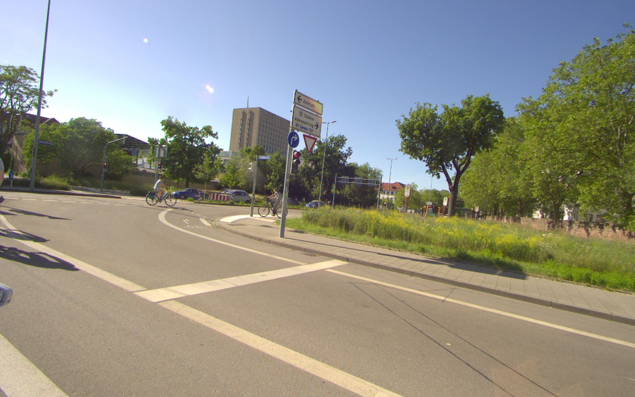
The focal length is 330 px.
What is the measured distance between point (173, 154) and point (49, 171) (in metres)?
16.4

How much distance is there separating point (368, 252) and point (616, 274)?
7.13 metres

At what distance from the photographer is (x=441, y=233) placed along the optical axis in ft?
43.8

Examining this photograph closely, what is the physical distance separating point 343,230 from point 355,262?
16.9 feet

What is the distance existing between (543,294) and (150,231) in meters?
11.3

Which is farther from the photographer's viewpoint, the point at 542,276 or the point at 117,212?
the point at 117,212

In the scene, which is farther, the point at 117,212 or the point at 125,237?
the point at 117,212

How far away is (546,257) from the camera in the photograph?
1110cm

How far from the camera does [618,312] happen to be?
6.83 meters

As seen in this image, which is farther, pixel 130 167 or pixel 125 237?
pixel 130 167

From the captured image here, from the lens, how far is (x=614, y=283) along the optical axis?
8.95m

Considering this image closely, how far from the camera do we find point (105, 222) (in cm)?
1137

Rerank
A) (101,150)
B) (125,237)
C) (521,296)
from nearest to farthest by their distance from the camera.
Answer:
(521,296) < (125,237) < (101,150)

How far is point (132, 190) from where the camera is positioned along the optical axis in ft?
126

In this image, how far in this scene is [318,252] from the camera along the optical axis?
10.2 meters

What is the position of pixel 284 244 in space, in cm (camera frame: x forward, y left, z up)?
(1096, 116, -120)

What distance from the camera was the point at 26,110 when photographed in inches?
2136

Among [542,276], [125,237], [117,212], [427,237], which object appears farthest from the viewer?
[117,212]

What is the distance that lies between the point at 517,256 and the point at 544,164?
2671 cm

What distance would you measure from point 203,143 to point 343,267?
53.7 metres

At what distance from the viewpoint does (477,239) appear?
1231cm

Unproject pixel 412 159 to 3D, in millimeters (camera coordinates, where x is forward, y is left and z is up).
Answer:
(28592, -8232, 4045)

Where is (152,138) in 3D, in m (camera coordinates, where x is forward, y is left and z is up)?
(51.68, 26.28, 10.56)
